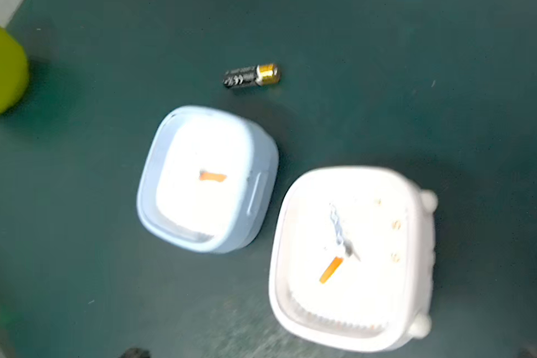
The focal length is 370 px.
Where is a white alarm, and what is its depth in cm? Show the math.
Position in the image: (351, 268)
Endpoints: (272, 253), (433, 263)
Size in pixels = √((433 - 272)² + (263 - 253)²) = 161 px
Actual size ≈ 9.4 cm
Depth = focal length · actual size / size in pixels = 370 · 9.4 / 161 = 21.6 cm
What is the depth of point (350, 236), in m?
0.217
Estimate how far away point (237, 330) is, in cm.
26.0
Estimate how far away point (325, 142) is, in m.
0.282
